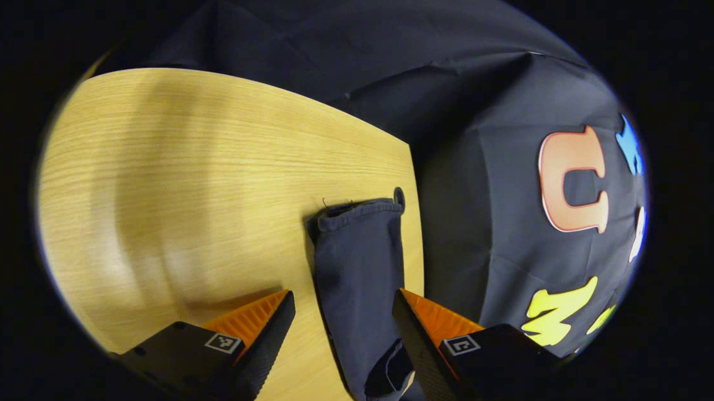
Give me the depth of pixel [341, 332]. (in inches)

6.5in.

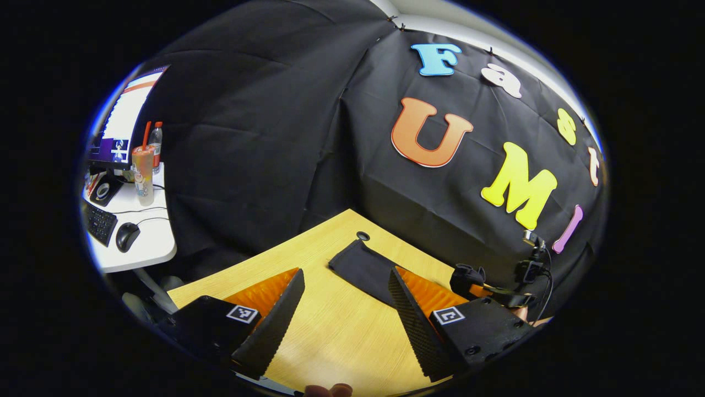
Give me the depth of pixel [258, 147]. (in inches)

24.7in.

